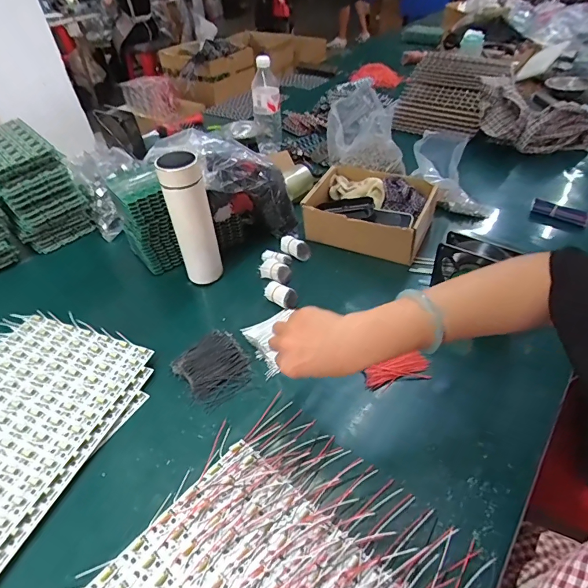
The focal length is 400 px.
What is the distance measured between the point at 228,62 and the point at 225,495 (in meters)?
2.415

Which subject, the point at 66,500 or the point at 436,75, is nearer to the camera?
the point at 66,500

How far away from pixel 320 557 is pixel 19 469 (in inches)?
14.26

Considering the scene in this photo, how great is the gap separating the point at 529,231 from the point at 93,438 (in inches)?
32.63

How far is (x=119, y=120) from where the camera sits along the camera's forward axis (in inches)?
40.32

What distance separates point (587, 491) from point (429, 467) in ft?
1.206

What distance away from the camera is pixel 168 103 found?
91.85 inches

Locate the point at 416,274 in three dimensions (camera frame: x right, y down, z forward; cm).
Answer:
(21.9, -3.6, 71.4)

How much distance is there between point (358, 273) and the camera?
2.450ft

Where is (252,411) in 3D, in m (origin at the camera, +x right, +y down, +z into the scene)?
(-0.055, 0.158, 0.535)

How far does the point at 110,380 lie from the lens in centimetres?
55.9

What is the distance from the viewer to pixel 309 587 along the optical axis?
0.386 meters

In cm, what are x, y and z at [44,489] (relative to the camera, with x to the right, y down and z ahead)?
(-28.6, 22.4, 45.8)

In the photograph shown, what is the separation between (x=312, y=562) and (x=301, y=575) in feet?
0.051

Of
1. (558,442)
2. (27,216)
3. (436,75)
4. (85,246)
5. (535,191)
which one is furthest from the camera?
(436,75)

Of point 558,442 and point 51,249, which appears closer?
point 558,442

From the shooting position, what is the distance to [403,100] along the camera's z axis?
1.219 m

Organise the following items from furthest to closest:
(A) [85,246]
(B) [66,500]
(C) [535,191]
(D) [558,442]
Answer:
(C) [535,191] > (A) [85,246] > (D) [558,442] > (B) [66,500]

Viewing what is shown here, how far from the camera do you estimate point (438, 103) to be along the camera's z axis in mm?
1175

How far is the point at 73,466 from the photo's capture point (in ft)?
1.578

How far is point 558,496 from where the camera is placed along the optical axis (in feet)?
2.142

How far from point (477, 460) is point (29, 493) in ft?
1.690
